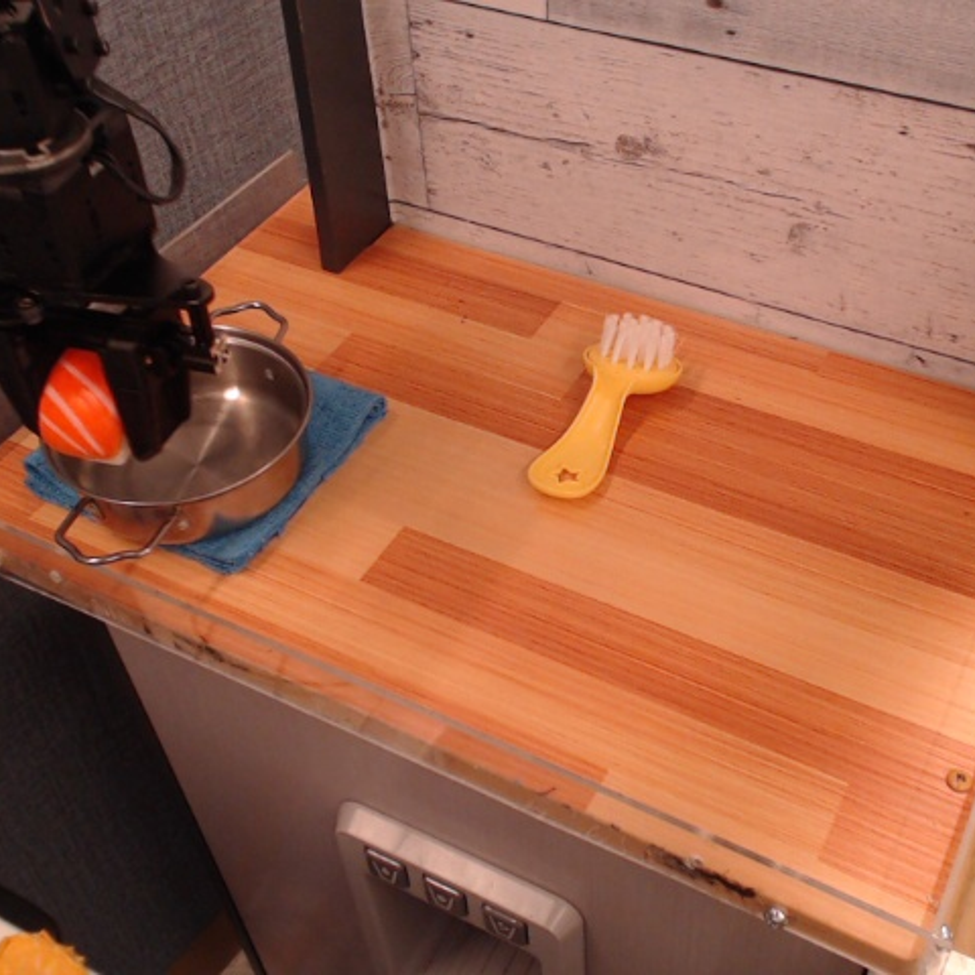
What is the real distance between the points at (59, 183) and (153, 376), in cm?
6.5
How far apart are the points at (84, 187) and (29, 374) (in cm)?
7.6
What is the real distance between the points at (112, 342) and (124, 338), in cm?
0.4
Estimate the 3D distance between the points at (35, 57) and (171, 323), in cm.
9.0
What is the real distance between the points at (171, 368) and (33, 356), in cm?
5.6
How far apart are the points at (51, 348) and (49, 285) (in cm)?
4.9
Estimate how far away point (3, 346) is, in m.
0.403
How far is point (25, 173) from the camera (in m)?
0.351
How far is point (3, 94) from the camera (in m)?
0.343
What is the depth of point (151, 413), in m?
0.406
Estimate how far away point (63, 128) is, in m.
0.362
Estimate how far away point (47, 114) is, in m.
0.350
